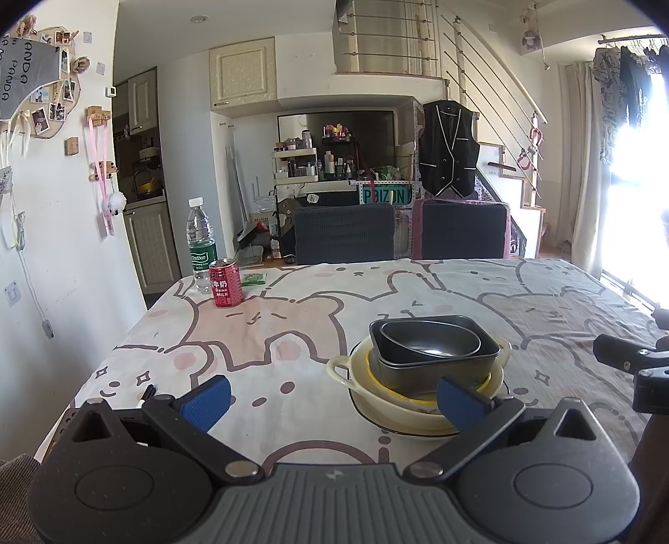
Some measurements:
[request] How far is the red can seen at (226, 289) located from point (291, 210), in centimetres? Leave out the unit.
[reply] 178.9
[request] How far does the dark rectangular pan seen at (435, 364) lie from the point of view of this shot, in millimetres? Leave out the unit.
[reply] 289
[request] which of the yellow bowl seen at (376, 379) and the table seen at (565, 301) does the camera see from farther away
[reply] table
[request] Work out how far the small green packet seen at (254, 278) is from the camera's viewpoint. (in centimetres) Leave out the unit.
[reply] 77.1
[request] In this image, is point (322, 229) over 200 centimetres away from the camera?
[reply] No.
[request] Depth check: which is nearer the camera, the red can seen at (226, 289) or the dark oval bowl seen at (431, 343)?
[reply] dark oval bowl
